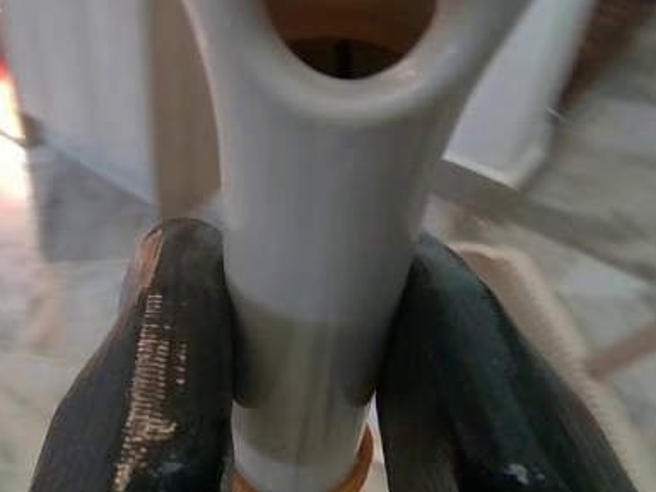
- farther of the cream broom handle at [320, 234] and the spot at pixel [55, 277]: the spot at pixel [55, 277]
- depth at the spot at pixel [405, 258]: 3.0 in
- sensor-to-spot at pixel [325, 388] distance: 3.4 in
